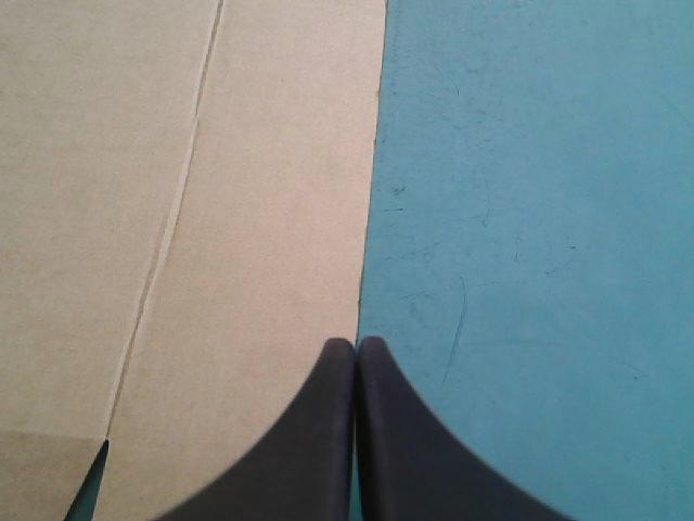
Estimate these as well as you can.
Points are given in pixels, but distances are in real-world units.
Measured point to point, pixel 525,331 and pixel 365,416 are 17.5 cm apart.
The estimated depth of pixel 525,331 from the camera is 24.6 cm.
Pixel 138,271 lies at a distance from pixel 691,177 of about 28.2 cm.
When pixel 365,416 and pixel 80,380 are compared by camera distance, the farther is pixel 80,380.
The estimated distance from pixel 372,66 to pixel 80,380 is 22.1 cm.
